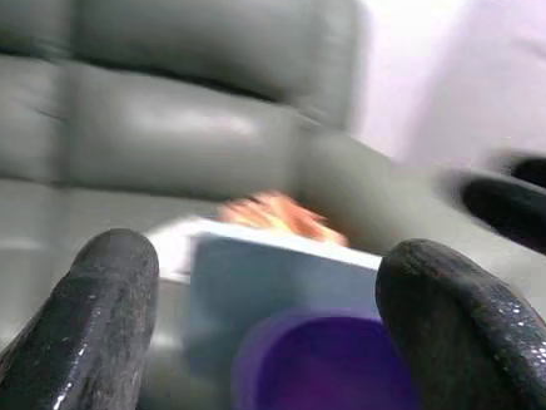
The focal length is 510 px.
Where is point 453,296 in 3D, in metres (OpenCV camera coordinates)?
(0.027, 0.014, 0.077)

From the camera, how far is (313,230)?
3.334 ft

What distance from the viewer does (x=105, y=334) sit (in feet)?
0.209

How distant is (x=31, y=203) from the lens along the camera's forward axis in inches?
34.46

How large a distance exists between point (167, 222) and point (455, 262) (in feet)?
2.901

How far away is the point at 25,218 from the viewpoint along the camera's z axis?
0.843 meters

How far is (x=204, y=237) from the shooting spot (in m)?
0.592

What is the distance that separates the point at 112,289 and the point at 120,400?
16 millimetres

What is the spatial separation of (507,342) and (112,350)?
0.166 feet

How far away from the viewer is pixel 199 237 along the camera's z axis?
1.941 ft

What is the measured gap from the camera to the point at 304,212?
1.066m

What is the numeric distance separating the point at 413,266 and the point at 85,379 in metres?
0.060

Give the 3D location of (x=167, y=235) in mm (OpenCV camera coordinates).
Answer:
(-188, 55, 902)

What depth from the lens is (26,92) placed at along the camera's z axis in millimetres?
977

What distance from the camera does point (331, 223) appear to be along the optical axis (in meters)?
1.085

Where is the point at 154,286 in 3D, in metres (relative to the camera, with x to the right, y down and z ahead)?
(-0.023, 0.016, 0.098)
